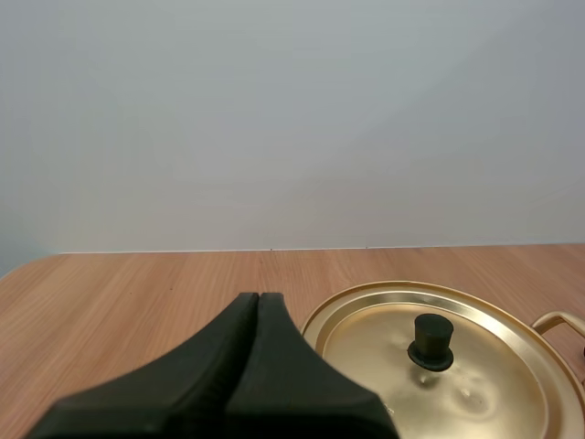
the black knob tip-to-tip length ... 0.03 metres
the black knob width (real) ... 0.02 metres
